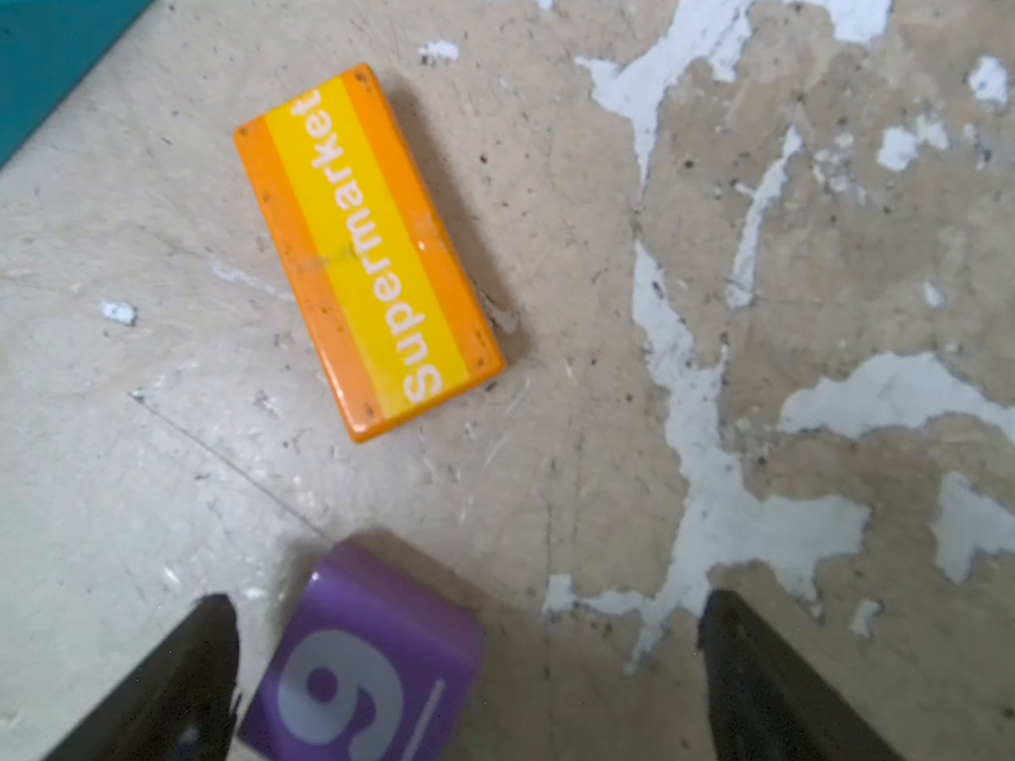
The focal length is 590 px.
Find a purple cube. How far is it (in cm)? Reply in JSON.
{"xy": [360, 694], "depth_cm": 9.1}
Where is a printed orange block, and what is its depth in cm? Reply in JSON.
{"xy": [395, 319], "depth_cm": 9.9}
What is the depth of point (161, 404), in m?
0.12
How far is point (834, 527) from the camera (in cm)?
10.4
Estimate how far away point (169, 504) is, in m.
0.11
